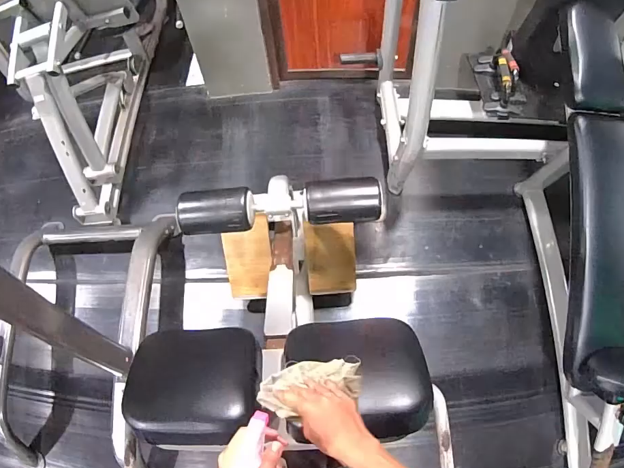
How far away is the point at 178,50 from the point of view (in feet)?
6.772

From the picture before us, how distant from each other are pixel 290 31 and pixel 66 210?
1377 mm

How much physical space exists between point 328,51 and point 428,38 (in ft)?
3.011

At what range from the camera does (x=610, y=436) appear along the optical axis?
953mm

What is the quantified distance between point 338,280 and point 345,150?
1.998 ft

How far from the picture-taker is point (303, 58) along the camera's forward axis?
1.808m

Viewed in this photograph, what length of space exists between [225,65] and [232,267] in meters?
0.921

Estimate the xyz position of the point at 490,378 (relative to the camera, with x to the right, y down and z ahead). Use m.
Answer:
(0.629, 0.511, 1.320)

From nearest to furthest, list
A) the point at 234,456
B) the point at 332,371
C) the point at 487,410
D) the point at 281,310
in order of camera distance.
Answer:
the point at 234,456 → the point at 332,371 → the point at 281,310 → the point at 487,410

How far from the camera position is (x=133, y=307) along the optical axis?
1.310 meters

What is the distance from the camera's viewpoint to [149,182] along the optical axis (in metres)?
1.759

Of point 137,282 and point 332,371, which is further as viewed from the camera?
point 137,282

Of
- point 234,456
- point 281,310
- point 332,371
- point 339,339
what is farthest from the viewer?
point 281,310

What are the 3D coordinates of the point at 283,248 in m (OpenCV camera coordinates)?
(-0.078, 0.038, 1.136)

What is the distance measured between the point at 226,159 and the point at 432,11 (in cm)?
111.3

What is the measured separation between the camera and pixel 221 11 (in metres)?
1.472

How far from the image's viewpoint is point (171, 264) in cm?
156.0

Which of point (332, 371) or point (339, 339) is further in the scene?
point (339, 339)

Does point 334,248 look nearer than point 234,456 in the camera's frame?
No

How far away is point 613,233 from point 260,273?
113.7cm

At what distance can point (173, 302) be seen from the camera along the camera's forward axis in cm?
152.3

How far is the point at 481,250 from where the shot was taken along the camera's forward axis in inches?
60.77

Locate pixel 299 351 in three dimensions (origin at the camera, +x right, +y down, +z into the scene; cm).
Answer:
(-2.3, 20.1, 70.0)
